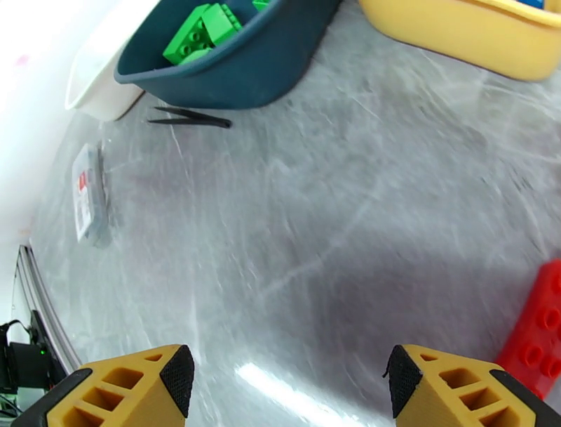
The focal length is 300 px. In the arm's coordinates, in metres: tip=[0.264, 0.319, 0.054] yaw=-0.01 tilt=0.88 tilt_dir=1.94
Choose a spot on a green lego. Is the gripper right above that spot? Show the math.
Green lego: pixel (221, 22)
Going straight down, the gripper lands at: (332, 346)
Offset right in the image ≈ -0.059 m
Offset up in the image ≈ 0.216 m
Image right, in the arm's axes = (cos(yaw), sin(yaw)) = (cos(-0.01), sin(-0.01)) = (1.000, -0.010)
Image up, in the arm's axes = (-sin(yaw), cos(yaw)) = (0.010, 1.000)
Move = offset right · image right + offset up · image up = -0.059 · (1.000, -0.010) + 0.216 · (0.010, 1.000) = (-0.057, 0.217) m
New position = tip + move = (0.264, 0.319) + (-0.057, 0.217) = (0.207, 0.536) m
Length of the move = √((-0.057)² + 0.217²) = 0.224 m
Lined up (within 0.02 m)? 0.224 ≥ 0.02, so no
